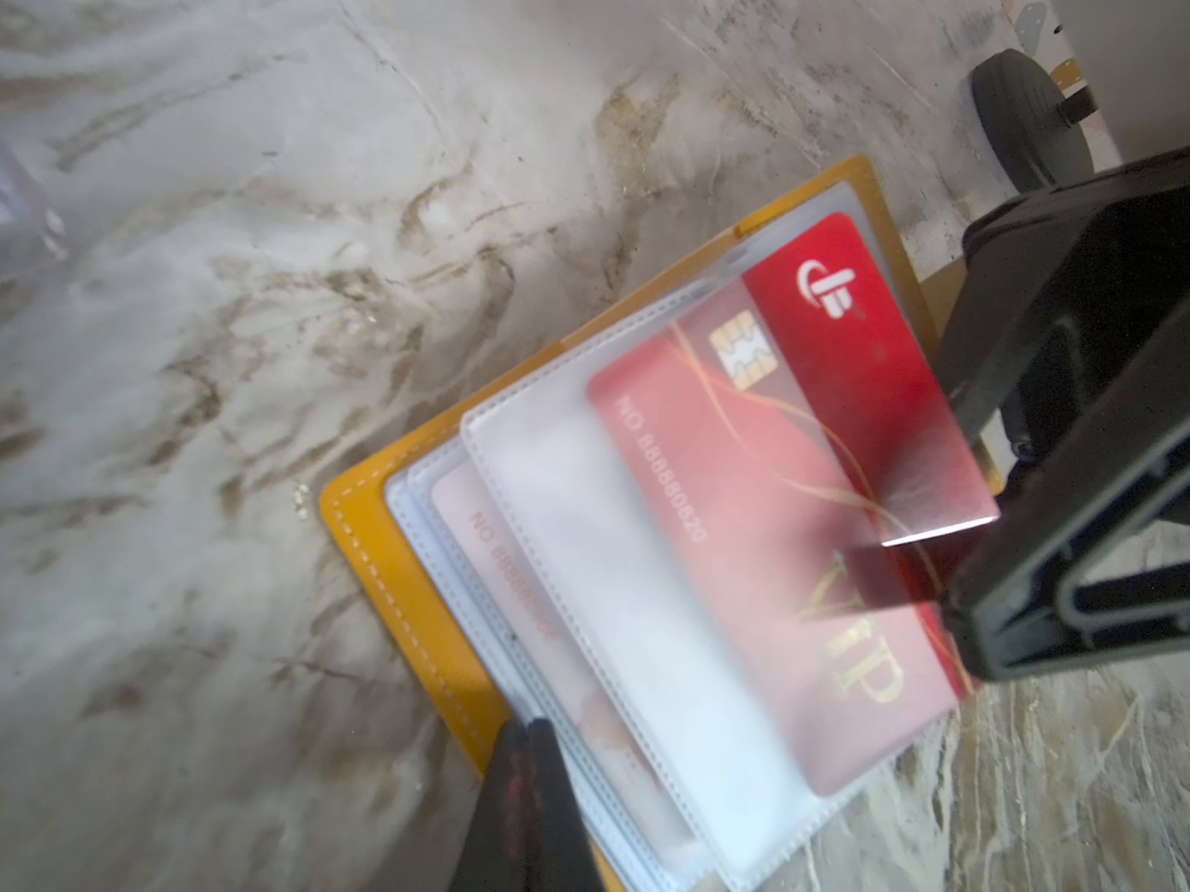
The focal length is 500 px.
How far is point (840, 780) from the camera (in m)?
0.089
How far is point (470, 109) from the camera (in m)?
0.135
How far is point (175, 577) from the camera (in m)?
0.084
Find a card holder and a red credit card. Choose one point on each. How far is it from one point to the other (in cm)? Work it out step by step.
Card holder: at (669, 865), depth ≈ 9.2 cm
Red credit card: at (783, 466), depth ≈ 8.8 cm
Offset in the image plane ≈ 7.1 cm
Depth offset = 9.2 - 8.8 = 0.4 cm
Distance = sqrt(offset in the image plane^2 + depth offset^2) = sqrt(7.1^2 + 0.4^2) = 7.1 cm
